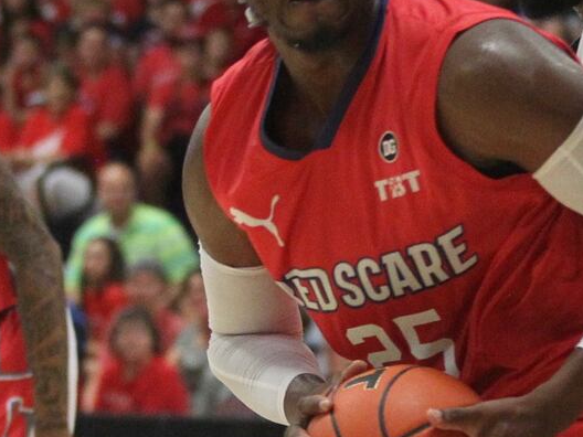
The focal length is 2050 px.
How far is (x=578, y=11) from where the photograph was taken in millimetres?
4042

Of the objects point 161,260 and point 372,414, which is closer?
point 372,414

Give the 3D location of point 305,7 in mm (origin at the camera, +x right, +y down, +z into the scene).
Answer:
(23, -342, 3334)

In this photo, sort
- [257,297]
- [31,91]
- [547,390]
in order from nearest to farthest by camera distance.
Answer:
[547,390]
[257,297]
[31,91]

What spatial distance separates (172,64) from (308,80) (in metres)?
11.2

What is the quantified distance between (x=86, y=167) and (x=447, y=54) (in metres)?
10.8

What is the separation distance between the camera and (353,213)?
3.34m

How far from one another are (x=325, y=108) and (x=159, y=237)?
29.3 ft

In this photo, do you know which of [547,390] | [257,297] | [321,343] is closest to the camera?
[547,390]

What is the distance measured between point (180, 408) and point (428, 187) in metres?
7.32

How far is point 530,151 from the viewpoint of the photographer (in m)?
3.13

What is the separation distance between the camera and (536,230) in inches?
131

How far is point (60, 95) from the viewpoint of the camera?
47.7 ft

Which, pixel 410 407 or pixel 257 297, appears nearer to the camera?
pixel 410 407

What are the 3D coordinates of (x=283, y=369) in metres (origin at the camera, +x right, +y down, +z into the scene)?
(-0.01, 0.27, 3.64)

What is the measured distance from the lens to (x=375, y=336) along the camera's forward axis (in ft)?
11.4

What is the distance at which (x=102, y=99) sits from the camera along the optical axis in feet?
48.5

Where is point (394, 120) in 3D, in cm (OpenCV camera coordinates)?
(17, -16, 330)

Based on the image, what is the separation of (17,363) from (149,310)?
18.4 ft

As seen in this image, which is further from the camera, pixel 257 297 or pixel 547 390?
pixel 257 297

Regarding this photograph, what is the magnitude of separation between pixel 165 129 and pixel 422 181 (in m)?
10.9

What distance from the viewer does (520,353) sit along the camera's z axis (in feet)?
11.0

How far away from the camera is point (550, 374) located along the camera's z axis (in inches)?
131
